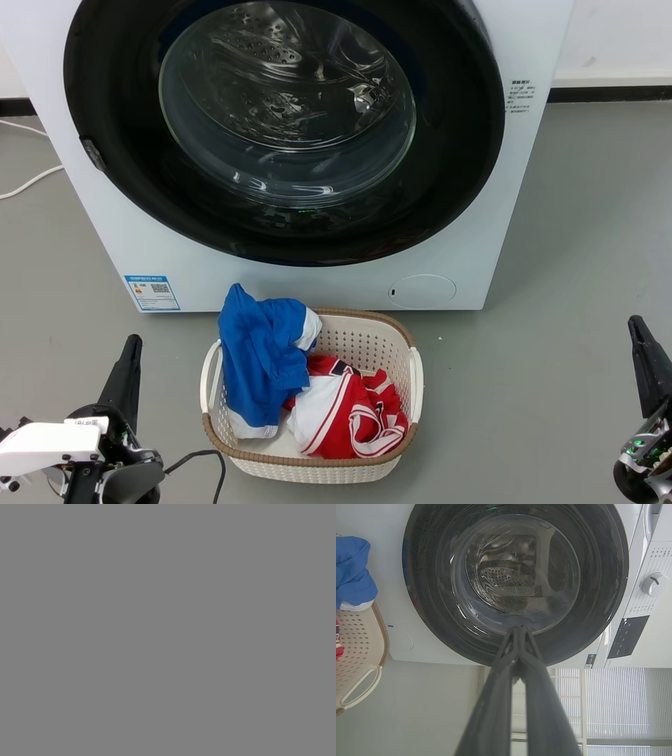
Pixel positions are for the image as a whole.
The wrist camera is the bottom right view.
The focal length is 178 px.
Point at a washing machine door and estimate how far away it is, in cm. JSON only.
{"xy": [442, 614], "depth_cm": 44.9}
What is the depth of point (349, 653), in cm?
43.5
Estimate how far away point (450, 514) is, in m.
0.337
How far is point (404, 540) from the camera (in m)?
0.362
